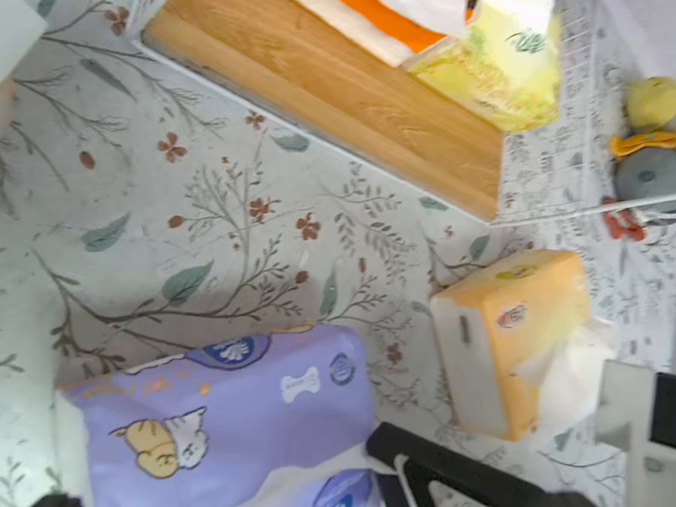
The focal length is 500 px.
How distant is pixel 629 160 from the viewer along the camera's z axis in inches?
21.91

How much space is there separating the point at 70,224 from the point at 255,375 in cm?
10.7

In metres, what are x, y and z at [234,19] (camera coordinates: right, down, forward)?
(-0.057, -0.121, 0.271)

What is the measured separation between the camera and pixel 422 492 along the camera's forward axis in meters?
0.246

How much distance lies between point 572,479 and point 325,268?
344 mm

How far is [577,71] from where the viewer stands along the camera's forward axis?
531 millimetres

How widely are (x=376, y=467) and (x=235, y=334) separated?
99 millimetres

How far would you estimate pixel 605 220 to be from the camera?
55.6 cm

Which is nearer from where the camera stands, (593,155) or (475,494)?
(475,494)

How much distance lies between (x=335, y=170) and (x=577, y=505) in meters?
0.261

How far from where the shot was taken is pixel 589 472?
51.0cm

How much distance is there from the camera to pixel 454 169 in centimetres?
38.4

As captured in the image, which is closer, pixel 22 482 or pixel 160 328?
pixel 22 482

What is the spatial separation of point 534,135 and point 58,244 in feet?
1.352

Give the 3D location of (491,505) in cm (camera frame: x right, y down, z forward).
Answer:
(6.3, 9.7, 21.3)

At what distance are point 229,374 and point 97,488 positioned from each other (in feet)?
0.213

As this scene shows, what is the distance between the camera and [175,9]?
24.8 cm

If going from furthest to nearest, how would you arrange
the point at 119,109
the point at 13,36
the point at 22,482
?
1. the point at 119,109
2. the point at 22,482
3. the point at 13,36

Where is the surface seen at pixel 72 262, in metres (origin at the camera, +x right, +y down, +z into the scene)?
(-0.122, 0.003, 0.229)

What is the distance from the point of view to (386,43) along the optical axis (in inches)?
12.22

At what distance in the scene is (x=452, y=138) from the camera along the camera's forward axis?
0.385m

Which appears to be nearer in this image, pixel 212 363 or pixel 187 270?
pixel 212 363

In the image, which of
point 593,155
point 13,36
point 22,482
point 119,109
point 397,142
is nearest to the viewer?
point 13,36
